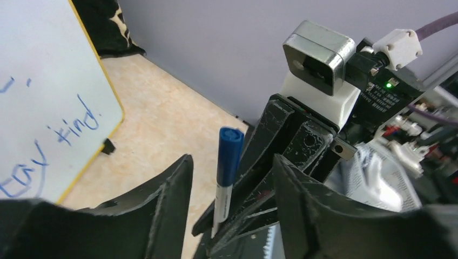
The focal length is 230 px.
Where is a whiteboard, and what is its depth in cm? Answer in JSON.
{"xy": [62, 111], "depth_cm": 36.5}
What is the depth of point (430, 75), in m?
0.629
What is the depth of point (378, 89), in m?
0.199
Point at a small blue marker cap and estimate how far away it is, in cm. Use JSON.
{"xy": [231, 135], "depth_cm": 11.6}
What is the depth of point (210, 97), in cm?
81.1
